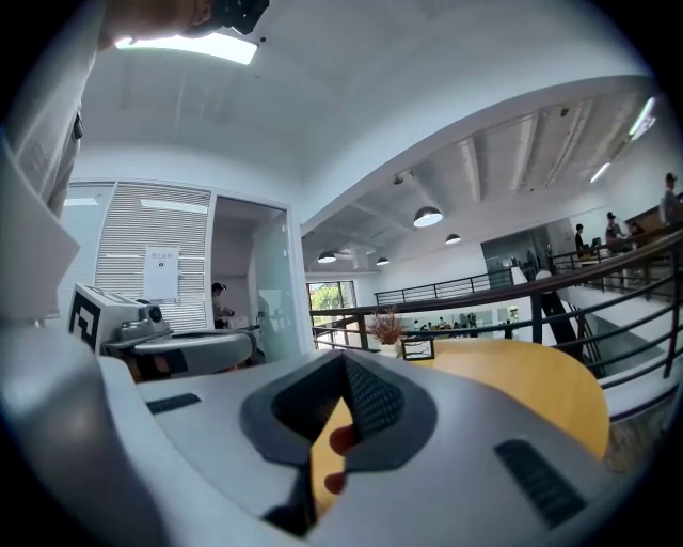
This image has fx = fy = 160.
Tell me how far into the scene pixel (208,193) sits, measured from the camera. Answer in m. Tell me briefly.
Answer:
Looks like 1.27 m.
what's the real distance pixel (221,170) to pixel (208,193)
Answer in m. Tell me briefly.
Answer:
It comes to 0.37 m.
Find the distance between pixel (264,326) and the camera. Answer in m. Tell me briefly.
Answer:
Looks like 2.19 m.
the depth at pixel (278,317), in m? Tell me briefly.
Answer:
About 1.95 m.
